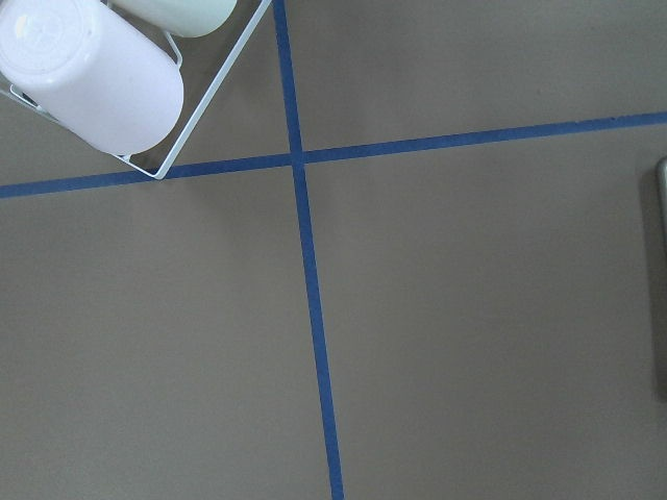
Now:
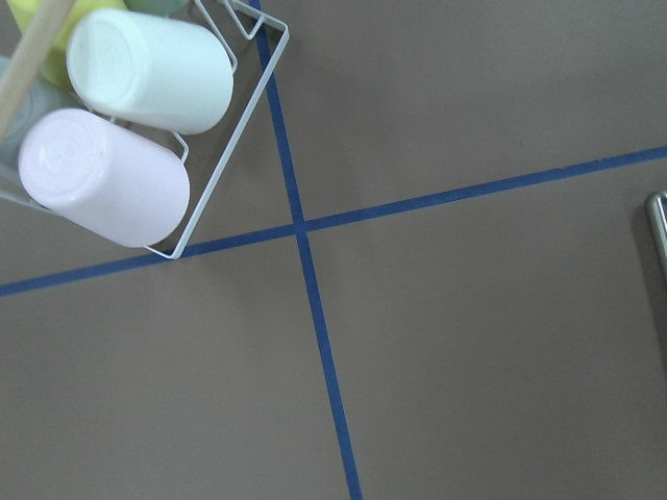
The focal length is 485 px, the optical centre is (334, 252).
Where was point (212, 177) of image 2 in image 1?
[206, 93]
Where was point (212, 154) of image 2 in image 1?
[207, 68]
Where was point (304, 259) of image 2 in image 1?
[299, 193]
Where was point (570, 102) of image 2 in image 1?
[594, 53]
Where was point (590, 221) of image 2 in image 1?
[599, 180]
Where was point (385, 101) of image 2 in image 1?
[400, 30]
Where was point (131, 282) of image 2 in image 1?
[110, 200]
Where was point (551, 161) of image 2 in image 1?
[567, 114]
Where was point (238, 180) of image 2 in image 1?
[234, 100]
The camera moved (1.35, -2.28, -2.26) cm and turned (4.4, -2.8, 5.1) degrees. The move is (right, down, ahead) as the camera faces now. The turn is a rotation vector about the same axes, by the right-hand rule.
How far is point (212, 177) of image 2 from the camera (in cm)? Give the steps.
In image 1: (206, 93)
Lens distortion: small
With the camera's turn undone = (206, 93) rotated by (-4.4, 2.8, -5.1) degrees = (222, 145)
Shift in y = 145 - 177 = -32 px
Pixels from centre = 145 - 252 = -107 px
Depth = (focal length · move down - pixels from centre · move ahead) / shift = (485 · (-2.28) - (-107) · (-2.26)) / (-32) = (-1105.8 - 241.82) / (-32) = -1347.62 / (-32) = 42.1 cm
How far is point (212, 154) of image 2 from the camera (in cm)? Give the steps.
In image 1: (207, 68)
Lens distortion: small
With the camera's turn undone = (207, 68) rotated by (-4.4, 2.8, -5.1) degrees = (221, 122)
Shift in y = 122 - 154 = -32 px
Pixels from centre = 122 - 252 = -130 px
Depth = (focal length · move down - pixels from centre · move ahead) / shift = (485 · (-2.28) - (-130) · (-2.26)) / (-32) = (-1105.8 - 293.8) / (-32) = -1399.6 / (-32) = 43.7 cm
